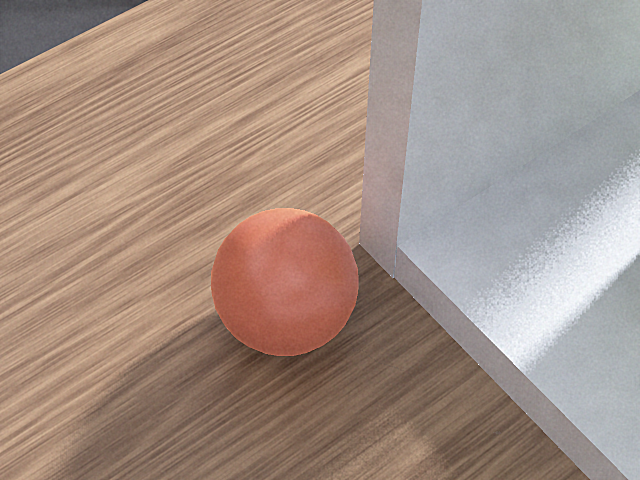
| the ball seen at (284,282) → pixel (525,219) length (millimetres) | 79 |
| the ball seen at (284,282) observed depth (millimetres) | 290 |
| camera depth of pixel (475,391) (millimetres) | 314 |
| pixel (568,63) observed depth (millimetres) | 314 |
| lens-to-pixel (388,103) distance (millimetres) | 284 |
